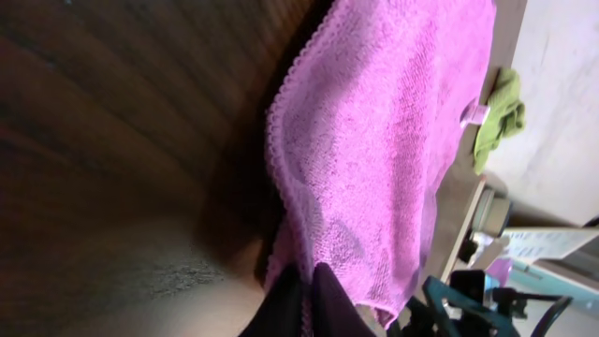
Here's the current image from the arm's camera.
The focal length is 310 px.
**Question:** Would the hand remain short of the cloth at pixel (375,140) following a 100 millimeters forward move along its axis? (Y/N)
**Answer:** N

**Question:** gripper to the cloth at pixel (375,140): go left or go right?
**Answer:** right

